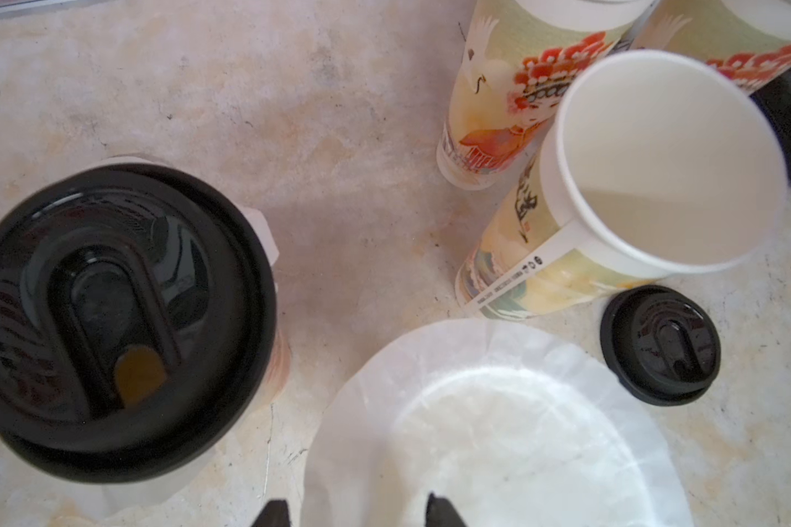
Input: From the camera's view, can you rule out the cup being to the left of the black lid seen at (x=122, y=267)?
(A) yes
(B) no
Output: (A)
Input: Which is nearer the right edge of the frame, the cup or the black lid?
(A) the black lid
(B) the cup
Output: (B)
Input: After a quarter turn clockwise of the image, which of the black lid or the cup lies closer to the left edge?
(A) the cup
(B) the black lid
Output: (B)
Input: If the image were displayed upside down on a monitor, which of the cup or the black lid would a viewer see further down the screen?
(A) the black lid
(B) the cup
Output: (B)
